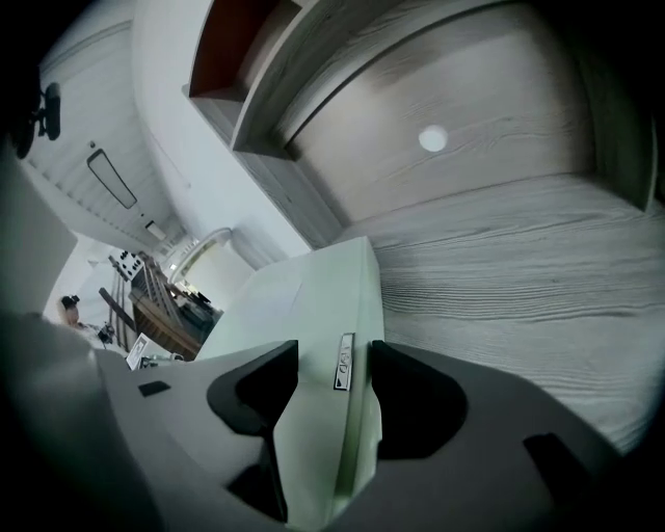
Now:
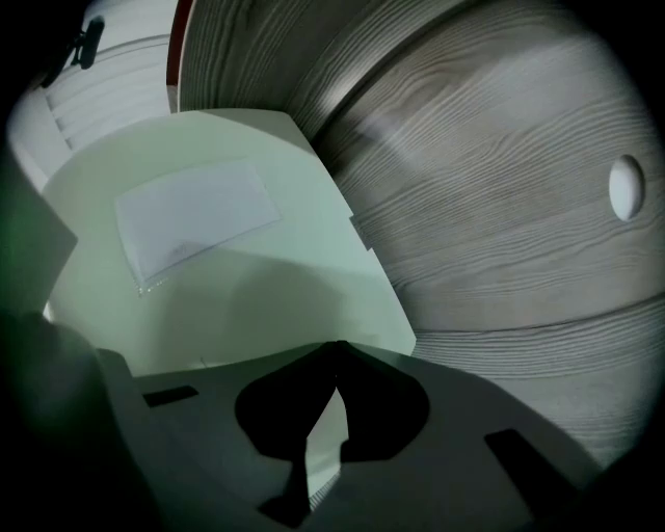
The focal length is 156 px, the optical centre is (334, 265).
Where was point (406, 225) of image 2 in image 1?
[337, 169]
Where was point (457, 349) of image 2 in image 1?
[370, 221]
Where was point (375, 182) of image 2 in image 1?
[323, 153]
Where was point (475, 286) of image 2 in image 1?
[369, 190]
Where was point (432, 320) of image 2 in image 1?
[359, 212]
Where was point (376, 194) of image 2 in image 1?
[324, 158]
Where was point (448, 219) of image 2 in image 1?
[351, 165]
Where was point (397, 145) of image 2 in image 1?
[328, 139]
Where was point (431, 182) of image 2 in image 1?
[342, 152]
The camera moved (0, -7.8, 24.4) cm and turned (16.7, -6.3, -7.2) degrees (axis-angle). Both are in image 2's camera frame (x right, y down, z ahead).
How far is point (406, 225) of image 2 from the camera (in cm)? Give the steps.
Same point in image 1: (337, 169)
Lens distortion: too large to triangulate
Depth ≈ 14.1 cm
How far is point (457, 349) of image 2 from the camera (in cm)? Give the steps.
Same point in image 1: (370, 221)
Lens distortion: too large to triangulate
Depth ≈ 13.7 cm
